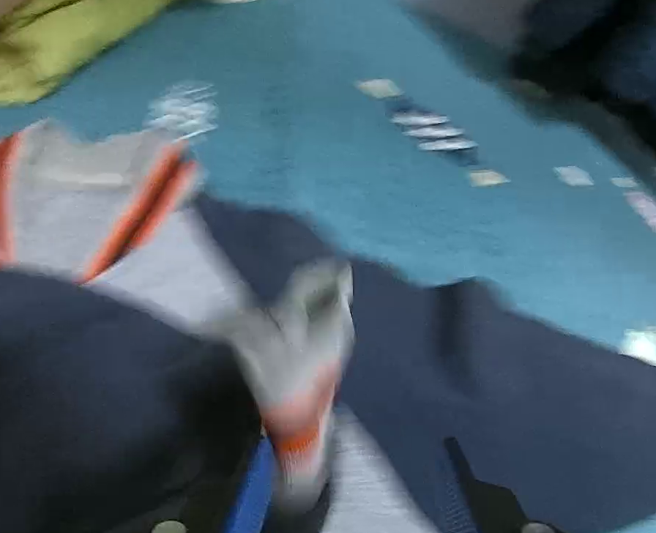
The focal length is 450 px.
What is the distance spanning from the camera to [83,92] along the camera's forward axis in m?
0.287

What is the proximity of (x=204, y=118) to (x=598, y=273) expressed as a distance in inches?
16.23

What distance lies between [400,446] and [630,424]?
0.238 meters

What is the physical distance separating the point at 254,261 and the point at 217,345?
60 millimetres

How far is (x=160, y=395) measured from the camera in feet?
0.586

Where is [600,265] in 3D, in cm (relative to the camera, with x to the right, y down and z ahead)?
(30.1, -1.1, 43.6)

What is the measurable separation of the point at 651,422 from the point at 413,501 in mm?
279

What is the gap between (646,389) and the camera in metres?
0.335

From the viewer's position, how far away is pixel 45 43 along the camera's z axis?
24.0cm

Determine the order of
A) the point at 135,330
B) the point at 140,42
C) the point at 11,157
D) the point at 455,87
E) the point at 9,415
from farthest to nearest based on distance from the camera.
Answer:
1. the point at 455,87
2. the point at 140,42
3. the point at 11,157
4. the point at 135,330
5. the point at 9,415

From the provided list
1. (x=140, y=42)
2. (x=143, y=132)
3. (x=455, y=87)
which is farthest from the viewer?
(x=455, y=87)

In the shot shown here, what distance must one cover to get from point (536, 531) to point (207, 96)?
0.354 m

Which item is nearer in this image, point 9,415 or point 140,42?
point 9,415

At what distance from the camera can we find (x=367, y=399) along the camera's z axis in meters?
0.223

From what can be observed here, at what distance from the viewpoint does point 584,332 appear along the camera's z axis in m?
0.350

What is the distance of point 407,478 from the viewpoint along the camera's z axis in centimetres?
20.3

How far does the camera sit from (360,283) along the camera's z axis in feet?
0.886

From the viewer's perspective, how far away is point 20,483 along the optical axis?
0.134 meters

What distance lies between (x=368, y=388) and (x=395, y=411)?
1.9cm

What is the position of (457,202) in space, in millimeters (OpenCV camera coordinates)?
(112, -58, 379)

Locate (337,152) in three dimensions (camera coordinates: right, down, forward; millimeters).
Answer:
(7, -91, 351)

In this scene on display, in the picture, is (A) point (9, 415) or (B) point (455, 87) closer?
(A) point (9, 415)

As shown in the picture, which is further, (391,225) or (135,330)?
(391,225)
